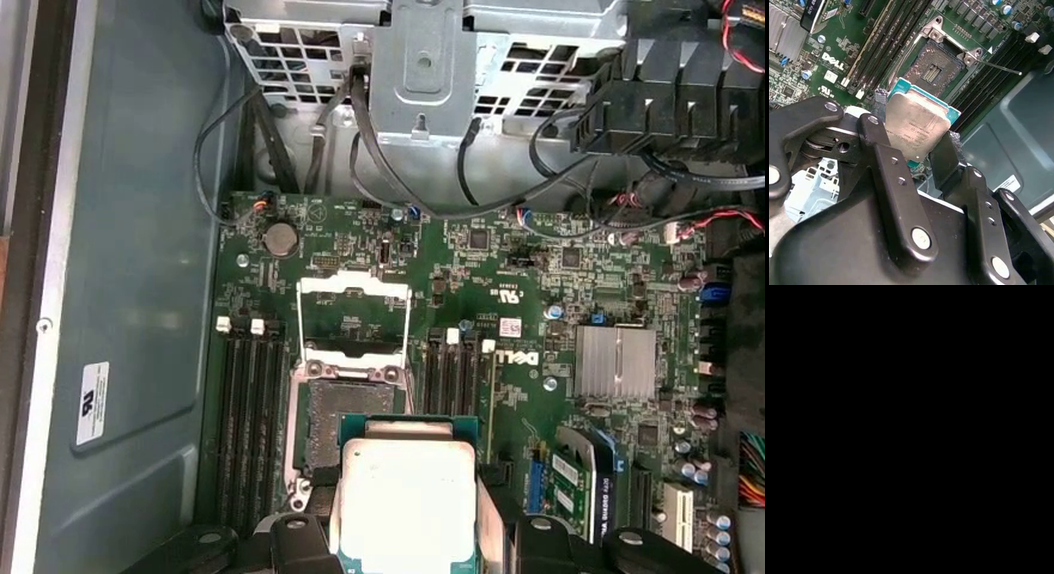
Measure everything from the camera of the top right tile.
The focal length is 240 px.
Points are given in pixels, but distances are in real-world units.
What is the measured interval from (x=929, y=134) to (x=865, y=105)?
0.162m

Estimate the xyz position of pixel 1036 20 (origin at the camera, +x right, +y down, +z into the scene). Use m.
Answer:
(0.126, -0.123, 0.245)

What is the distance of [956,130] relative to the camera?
1.032 ft

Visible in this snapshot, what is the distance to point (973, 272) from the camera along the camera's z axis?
0.068 m

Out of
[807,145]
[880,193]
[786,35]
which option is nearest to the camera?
[880,193]

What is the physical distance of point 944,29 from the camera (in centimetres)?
24.5

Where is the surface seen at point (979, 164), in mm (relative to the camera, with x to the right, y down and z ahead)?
(77, 25, 274)

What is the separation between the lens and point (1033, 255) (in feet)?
0.306

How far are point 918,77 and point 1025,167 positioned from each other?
0.144m

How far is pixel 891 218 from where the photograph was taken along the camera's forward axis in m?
0.064

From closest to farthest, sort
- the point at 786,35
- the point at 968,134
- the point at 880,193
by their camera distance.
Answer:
the point at 880,193, the point at 786,35, the point at 968,134

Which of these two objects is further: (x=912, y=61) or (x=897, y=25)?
(x=912, y=61)

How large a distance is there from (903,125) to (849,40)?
0.506 feet

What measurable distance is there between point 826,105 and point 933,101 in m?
0.066

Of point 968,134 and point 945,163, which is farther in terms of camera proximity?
point 968,134

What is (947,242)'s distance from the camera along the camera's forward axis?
0.075 m

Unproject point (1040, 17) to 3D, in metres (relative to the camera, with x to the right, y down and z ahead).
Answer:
(0.130, -0.126, 0.244)

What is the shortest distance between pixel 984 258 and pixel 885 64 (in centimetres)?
23.1

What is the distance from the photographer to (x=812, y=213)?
10.99 inches

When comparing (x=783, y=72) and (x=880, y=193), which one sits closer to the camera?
(x=880, y=193)

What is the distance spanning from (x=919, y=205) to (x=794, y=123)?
0.051 metres

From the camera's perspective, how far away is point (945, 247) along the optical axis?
73mm

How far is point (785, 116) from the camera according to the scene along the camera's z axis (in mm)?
79
